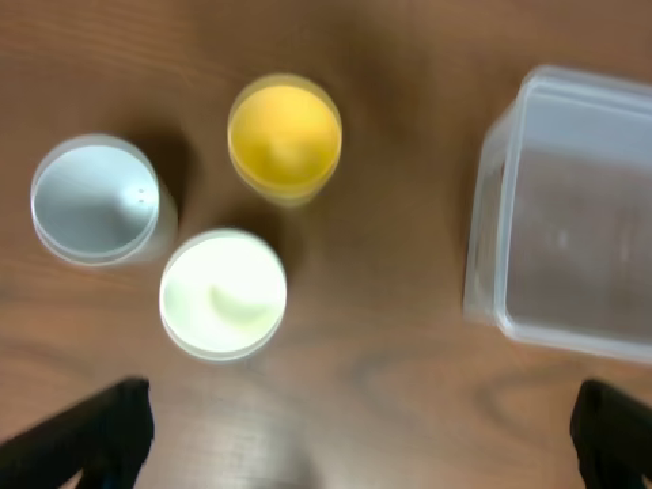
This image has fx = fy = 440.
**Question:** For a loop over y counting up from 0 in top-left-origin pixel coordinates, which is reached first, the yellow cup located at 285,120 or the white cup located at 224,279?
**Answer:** the yellow cup

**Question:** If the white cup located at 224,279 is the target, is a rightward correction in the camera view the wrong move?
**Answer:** yes

